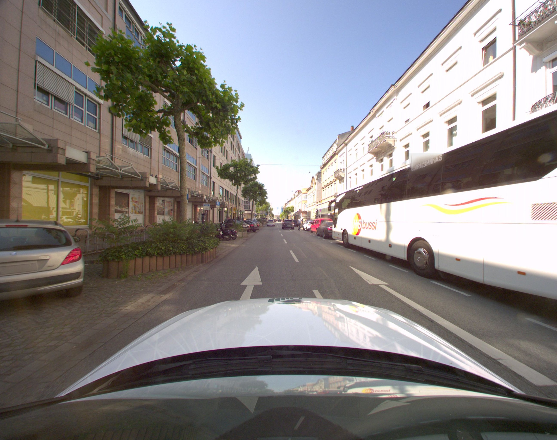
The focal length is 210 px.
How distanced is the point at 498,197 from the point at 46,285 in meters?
8.20

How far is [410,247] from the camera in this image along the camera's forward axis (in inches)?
257

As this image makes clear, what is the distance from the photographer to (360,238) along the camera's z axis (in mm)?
9837

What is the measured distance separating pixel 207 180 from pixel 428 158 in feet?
110

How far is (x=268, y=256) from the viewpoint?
8.83 meters

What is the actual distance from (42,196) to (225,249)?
10140mm

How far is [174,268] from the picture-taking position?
651cm

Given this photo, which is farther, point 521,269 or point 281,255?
point 281,255

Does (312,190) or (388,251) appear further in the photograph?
(312,190)

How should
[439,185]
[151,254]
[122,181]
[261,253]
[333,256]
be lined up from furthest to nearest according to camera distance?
[122,181], [261,253], [333,256], [151,254], [439,185]

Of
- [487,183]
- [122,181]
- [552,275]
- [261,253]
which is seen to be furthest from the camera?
[122,181]

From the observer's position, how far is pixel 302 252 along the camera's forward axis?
32.0 feet

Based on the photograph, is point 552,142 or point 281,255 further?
point 281,255

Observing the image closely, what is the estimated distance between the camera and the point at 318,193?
6069cm

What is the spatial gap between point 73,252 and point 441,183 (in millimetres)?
8206

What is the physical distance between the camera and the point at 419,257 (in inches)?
232

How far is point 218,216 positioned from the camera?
139 feet

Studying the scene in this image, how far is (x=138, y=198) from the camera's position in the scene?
59.0ft

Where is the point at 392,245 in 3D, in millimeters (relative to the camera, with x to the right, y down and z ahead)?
(3832, 907, 7244)

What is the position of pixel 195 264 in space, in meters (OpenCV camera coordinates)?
(-2.99, 1.54, 7.20)

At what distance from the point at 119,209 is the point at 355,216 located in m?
16.9

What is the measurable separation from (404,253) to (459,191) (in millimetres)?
2572

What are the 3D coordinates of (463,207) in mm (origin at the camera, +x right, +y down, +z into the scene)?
(4015, -257, 4624)
